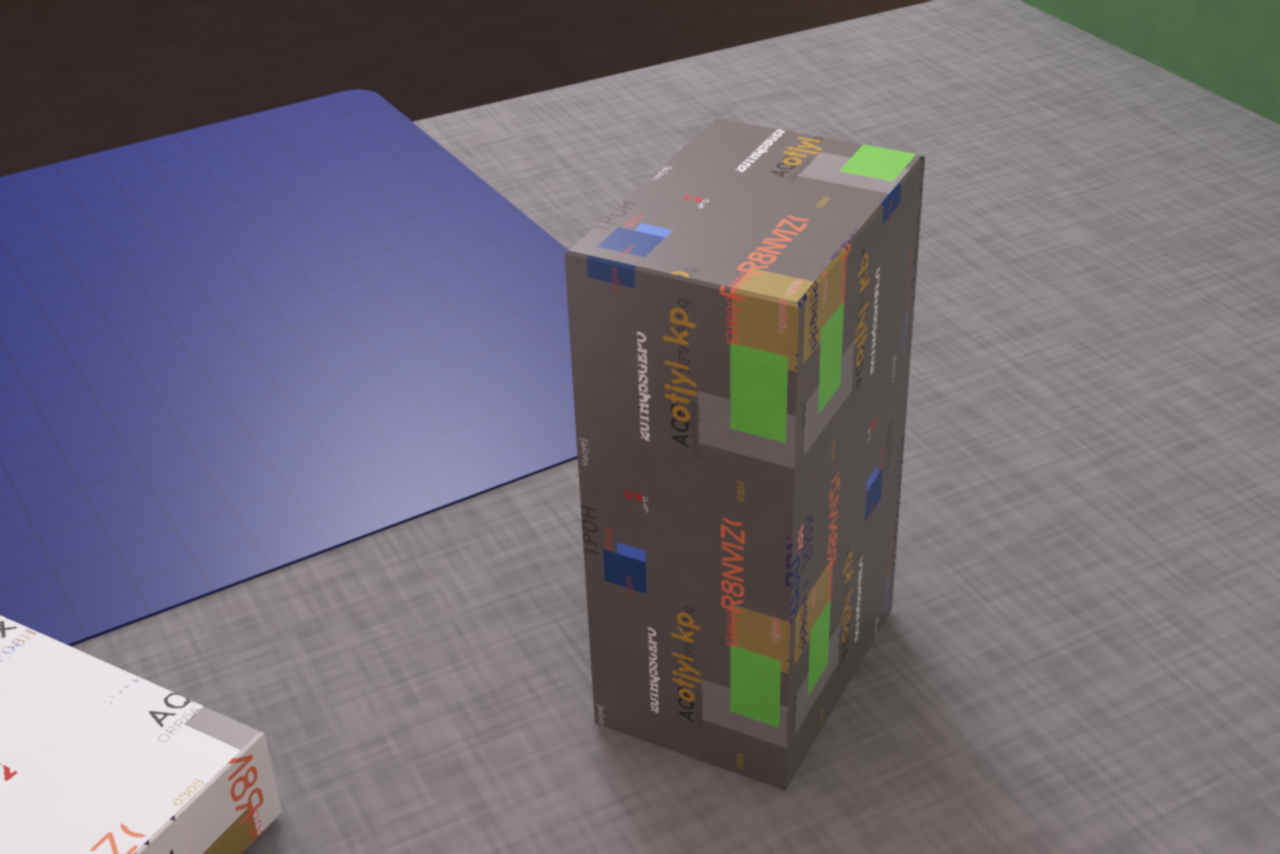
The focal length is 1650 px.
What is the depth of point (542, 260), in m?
0.733
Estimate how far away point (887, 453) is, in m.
0.483
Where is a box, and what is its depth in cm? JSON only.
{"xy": [743, 436], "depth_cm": 41.0}
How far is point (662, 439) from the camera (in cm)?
42.3
